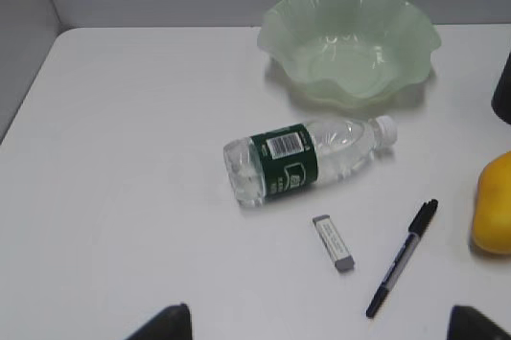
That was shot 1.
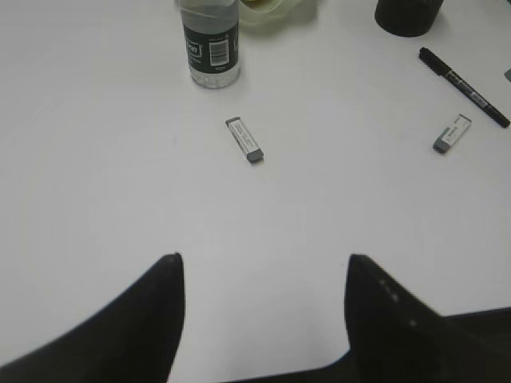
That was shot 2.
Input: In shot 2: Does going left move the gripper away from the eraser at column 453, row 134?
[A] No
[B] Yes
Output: B
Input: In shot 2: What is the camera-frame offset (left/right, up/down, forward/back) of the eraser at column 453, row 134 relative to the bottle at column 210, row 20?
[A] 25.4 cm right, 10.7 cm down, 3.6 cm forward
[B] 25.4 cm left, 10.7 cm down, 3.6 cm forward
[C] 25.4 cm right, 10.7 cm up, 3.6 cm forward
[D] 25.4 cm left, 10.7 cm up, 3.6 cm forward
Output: A
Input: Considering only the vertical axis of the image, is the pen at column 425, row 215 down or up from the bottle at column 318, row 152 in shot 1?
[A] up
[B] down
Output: B
